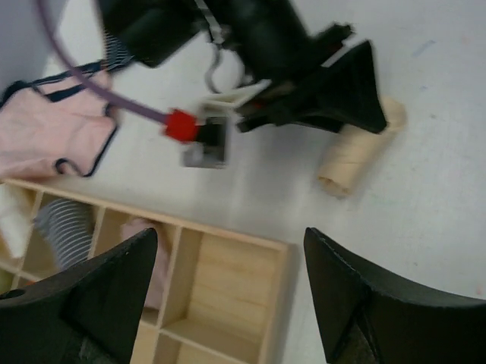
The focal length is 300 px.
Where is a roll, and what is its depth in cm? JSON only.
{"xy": [357, 148], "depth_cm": 26.5}
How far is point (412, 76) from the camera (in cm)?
30.4
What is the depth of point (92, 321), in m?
0.084
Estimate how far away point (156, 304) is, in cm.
31.6
